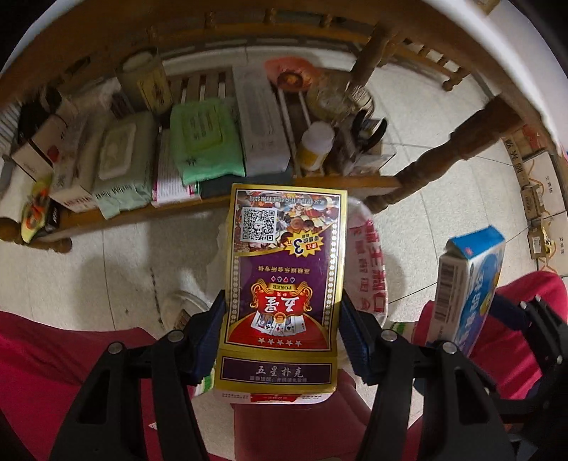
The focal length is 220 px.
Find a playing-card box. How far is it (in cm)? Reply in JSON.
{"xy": [277, 354], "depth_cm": 9.1}
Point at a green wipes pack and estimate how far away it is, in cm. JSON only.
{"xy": [206, 149], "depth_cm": 29.5}
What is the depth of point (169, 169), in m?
0.319
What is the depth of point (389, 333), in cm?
7.4
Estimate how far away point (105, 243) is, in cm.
45.5
